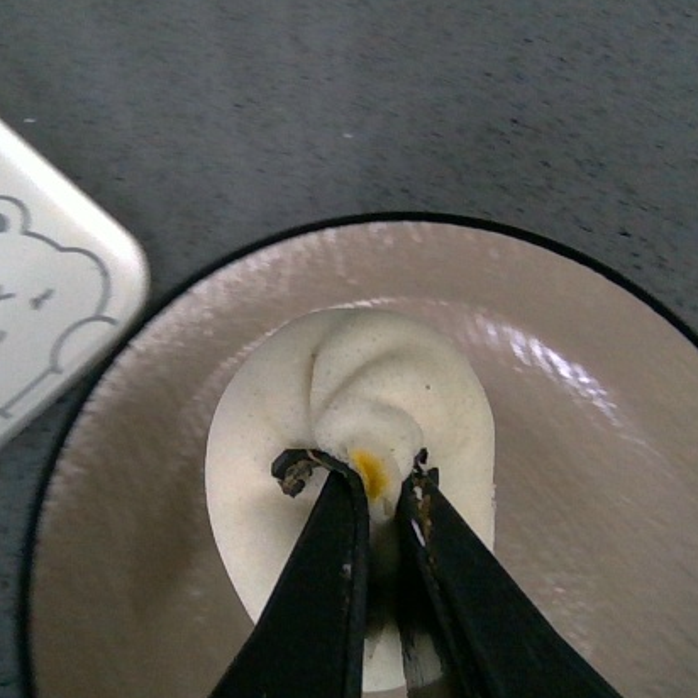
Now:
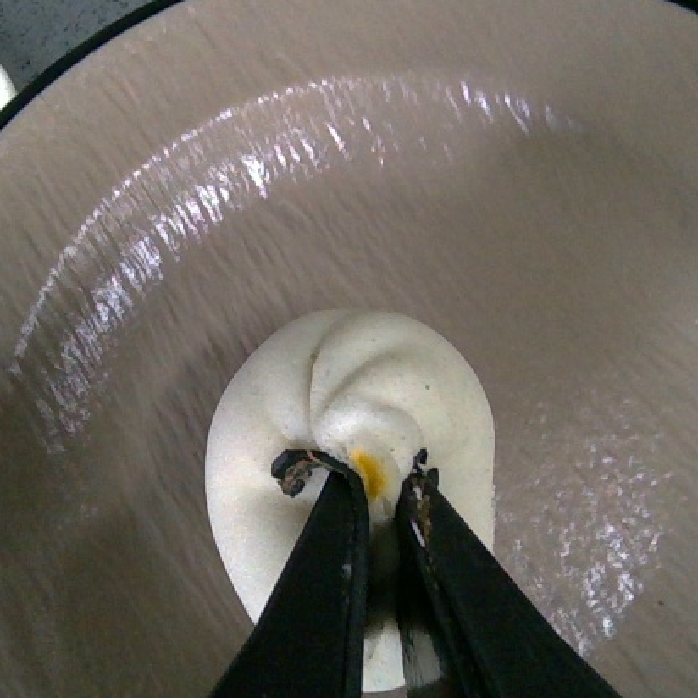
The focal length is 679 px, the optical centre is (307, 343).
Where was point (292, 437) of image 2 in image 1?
moved
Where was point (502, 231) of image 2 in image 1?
[499, 417]
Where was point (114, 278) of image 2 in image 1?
hidden
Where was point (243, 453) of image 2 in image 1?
moved
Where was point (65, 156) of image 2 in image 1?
[200, 334]
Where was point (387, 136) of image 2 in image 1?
hidden
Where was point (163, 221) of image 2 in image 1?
hidden
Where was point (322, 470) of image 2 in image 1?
moved
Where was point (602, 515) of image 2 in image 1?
hidden
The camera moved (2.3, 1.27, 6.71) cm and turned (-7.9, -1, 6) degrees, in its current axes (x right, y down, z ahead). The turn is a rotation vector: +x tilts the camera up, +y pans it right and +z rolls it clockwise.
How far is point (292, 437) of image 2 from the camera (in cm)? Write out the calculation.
Same point in image 1: it moved, so can't triangulate
Depth ≈ 9.8 cm
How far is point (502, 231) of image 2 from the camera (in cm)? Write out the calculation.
Same point in image 1: (499, 417)
Lens distortion: small
Corrected for the turn = (499, 417) rotated by (7.9, 1, -6) degrees = (513, 302)
Parallax in y = 302 - 231 = 71 px
Pixels from centre = 302 - 343 = -41 px
Depth = (focal length * move down - pixels from centre * move ahead) / parallax = (679 * 1.27 - (-41) * 6.71) / 71 = (862.33 - (-275.11)) / 71 = 1137.44 / 71 = 16.0 cm
